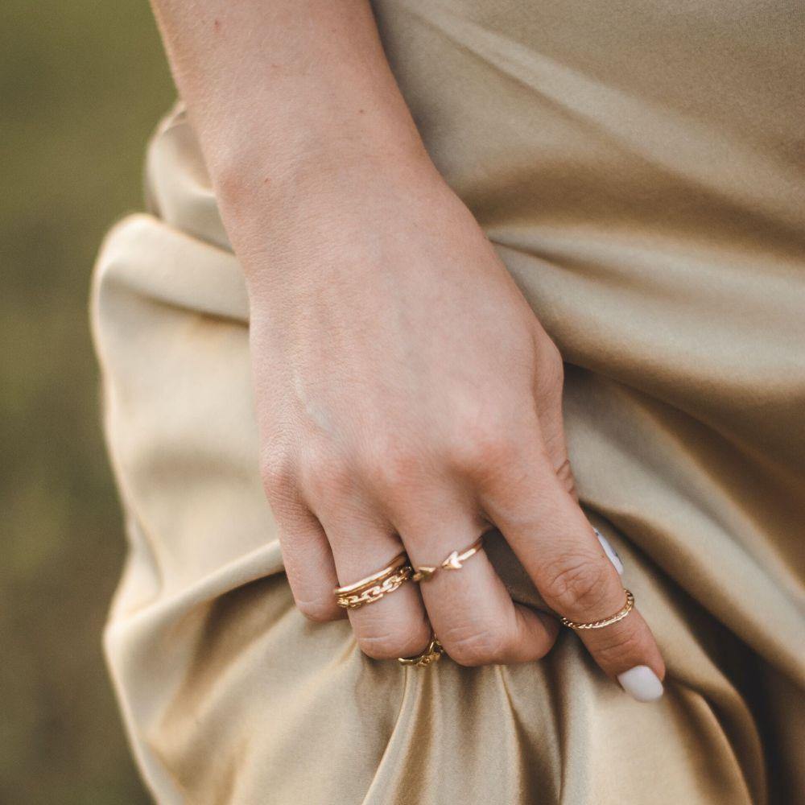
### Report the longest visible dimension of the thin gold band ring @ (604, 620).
About 1.8 centimetres.

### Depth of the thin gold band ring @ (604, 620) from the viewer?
The depth is 32.5 centimetres.

